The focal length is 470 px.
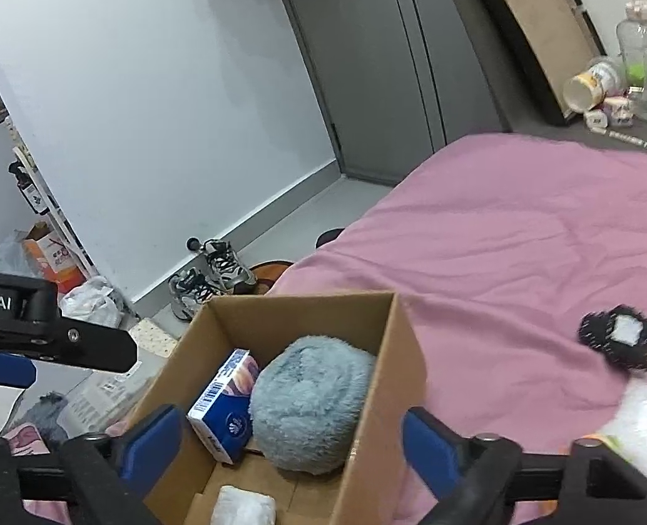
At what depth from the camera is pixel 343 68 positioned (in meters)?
1.47

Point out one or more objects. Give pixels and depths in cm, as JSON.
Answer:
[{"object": "bedsheet", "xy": [529, 233], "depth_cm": 43.8}, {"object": "plush ball", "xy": [310, 404], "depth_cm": 26.9}]

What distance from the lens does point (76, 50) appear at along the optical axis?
1.05m

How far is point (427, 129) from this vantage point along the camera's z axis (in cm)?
138.1

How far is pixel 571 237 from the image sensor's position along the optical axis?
0.42 m

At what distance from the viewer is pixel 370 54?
1.35 meters

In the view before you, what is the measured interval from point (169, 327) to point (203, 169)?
50.0cm

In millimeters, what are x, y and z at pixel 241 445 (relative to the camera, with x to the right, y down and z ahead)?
(-60, 136, 325)

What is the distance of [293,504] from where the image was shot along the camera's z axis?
288 mm

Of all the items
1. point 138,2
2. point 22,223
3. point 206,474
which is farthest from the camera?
point 22,223

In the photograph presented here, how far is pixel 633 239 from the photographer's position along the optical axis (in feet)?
1.27

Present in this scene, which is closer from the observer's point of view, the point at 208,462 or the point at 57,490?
the point at 57,490

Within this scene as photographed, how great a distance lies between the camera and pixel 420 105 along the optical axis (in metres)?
1.34

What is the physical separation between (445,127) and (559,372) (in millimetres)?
1143

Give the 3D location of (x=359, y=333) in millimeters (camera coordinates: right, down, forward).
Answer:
(25, 48, 315)

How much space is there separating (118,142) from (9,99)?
0.36 metres

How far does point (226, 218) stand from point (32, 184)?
673 mm

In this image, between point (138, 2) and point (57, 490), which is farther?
point (138, 2)
